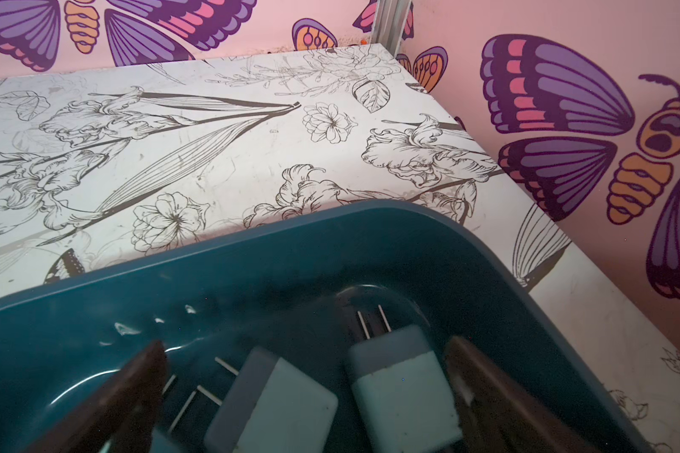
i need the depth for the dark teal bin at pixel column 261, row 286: 16 centimetres
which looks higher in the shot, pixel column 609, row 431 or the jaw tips the jaw tips
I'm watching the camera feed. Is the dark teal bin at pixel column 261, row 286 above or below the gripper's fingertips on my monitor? above
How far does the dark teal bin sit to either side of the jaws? 3 centimetres left
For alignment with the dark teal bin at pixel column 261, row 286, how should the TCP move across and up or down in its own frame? 3 centimetres left, then 3 centimetres down
